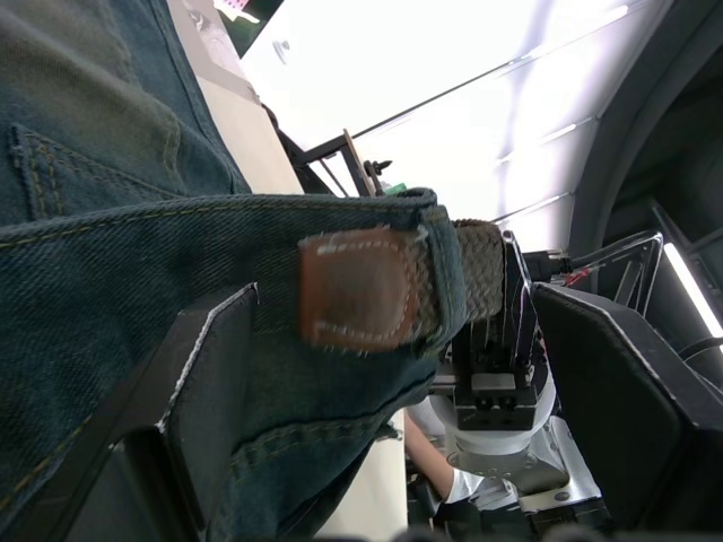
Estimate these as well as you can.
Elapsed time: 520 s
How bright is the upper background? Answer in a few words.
Very bright, partly overexposed

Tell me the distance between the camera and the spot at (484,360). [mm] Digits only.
204

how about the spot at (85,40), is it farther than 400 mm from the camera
No

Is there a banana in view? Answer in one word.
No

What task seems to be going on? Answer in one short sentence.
Robot grippers seem to be handling a denim garment with a belt.

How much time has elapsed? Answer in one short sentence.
The elapsed time is 520 s.

